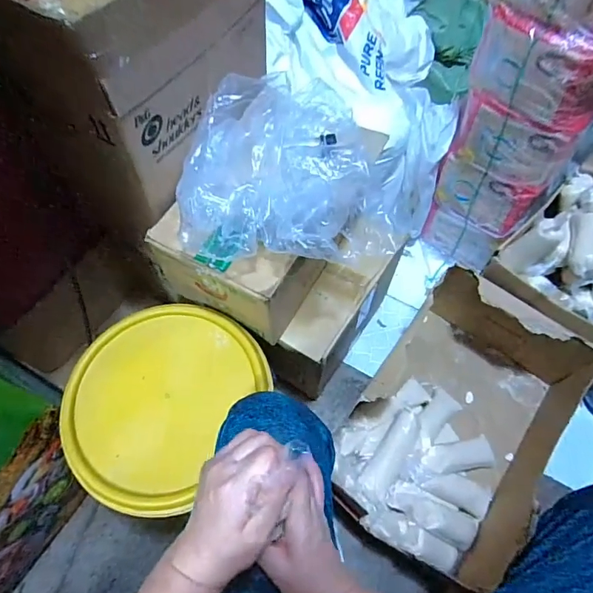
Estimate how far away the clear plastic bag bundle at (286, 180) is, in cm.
57.8
